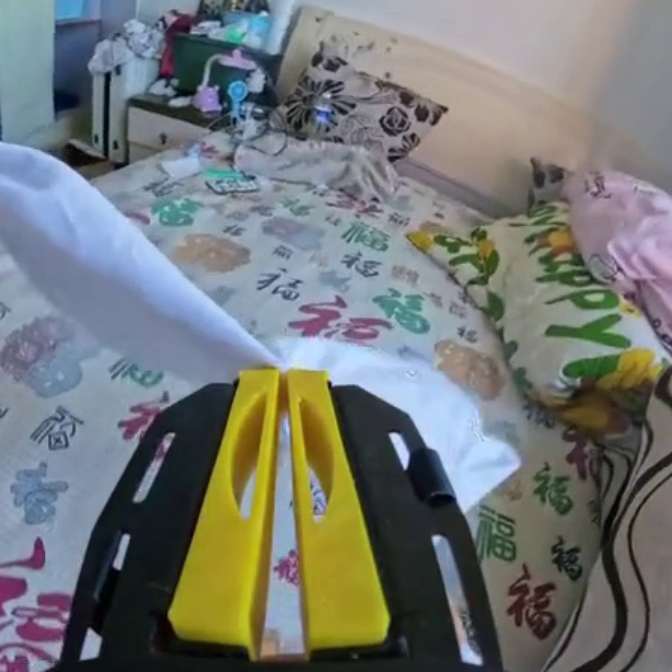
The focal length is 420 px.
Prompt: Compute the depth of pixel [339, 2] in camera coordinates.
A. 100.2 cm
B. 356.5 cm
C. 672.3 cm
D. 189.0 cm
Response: D. 189.0 cm

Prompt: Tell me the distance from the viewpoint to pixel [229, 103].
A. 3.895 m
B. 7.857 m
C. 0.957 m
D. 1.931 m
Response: D. 1.931 m

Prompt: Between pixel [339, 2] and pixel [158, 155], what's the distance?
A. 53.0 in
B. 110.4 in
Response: A. 53.0 in

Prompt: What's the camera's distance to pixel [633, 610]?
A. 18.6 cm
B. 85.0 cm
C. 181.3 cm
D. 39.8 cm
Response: D. 39.8 cm

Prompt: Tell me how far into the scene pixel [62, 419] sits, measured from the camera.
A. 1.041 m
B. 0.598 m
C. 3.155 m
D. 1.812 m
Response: B. 0.598 m

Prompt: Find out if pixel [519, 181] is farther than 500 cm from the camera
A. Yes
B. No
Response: B. No

